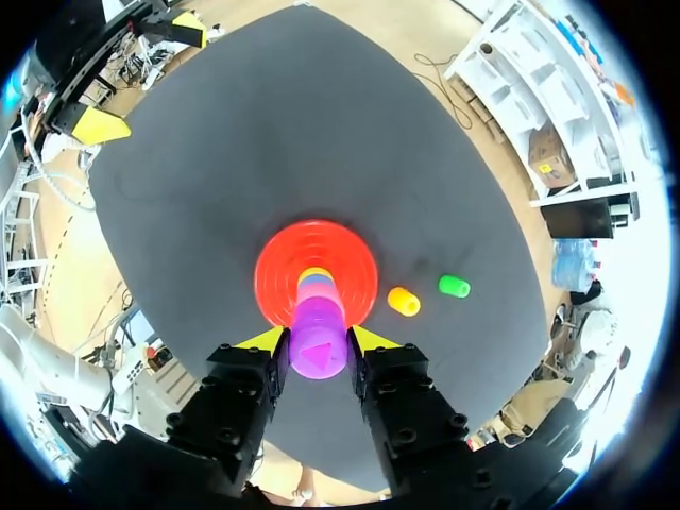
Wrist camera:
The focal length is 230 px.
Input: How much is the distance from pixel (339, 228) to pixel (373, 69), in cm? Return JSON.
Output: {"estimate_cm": 30.9}
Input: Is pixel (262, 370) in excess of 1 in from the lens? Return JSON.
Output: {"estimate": true}
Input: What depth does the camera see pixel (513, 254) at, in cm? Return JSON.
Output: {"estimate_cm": 33.6}
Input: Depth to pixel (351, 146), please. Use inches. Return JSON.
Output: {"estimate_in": 12.3}
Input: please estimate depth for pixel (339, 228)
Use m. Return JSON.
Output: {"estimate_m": 0.292}
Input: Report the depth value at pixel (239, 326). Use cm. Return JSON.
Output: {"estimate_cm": 31.0}
